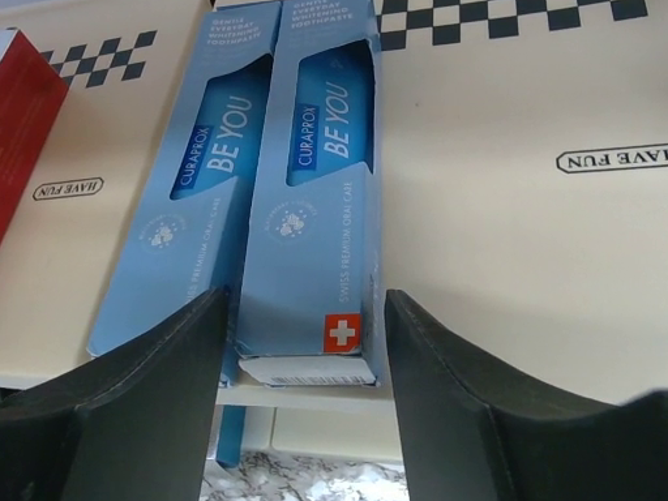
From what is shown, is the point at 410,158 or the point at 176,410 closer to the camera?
the point at 176,410

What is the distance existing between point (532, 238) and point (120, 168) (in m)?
0.181

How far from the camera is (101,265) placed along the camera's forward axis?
0.686ft

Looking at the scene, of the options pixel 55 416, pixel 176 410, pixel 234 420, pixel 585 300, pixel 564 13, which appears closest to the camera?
pixel 55 416

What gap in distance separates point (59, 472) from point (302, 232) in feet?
0.326

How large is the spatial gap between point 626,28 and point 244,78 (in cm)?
15.5

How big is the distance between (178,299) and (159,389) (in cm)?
6.0

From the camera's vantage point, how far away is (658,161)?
0.174m

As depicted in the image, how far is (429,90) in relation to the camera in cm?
21.6

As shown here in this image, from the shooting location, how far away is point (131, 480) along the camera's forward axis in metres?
0.083

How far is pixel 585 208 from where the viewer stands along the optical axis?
0.566 ft

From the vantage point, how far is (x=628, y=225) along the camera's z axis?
16.6 centimetres

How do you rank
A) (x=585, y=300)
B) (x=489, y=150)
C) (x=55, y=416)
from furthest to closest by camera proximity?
(x=489, y=150) → (x=585, y=300) → (x=55, y=416)

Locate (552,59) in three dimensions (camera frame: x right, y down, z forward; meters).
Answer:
(0.089, -0.078, 0.206)

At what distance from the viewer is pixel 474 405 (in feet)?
0.223

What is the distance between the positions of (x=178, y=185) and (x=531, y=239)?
12.2 centimetres

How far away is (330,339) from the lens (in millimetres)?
133

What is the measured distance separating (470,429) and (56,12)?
0.365 meters

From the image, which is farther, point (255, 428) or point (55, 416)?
point (255, 428)

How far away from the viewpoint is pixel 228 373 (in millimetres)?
157

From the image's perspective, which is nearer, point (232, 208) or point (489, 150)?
point (232, 208)

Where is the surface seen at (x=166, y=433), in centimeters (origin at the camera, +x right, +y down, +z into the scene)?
(-3.3, 3.6, 10.0)

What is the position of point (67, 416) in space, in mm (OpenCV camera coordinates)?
(-34, 21, 64)
